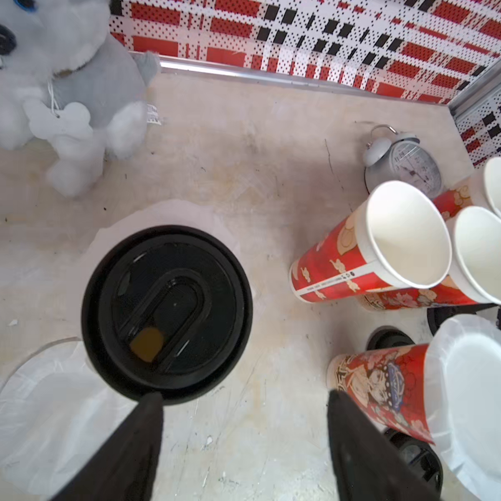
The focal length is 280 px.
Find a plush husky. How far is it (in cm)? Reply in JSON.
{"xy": [56, 87], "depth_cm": 23.9}
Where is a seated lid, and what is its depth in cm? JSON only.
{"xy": [166, 312], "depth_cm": 14.2}
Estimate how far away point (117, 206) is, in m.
0.34
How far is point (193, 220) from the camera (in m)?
0.18
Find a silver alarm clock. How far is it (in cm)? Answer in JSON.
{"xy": [411, 166], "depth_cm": 45.1}
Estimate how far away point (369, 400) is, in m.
0.27
